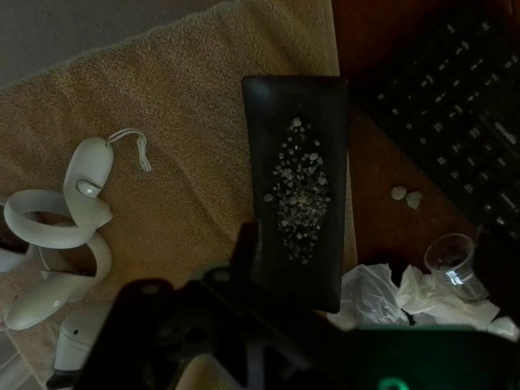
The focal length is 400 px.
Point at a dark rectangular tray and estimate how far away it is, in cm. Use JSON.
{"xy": [295, 98], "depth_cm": 37.8}
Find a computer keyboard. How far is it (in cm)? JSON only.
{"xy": [506, 134], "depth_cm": 35.7}
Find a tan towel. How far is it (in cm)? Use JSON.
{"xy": [189, 161], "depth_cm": 44.2}
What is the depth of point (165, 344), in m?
0.10
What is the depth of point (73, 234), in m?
0.45
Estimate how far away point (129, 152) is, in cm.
46.2
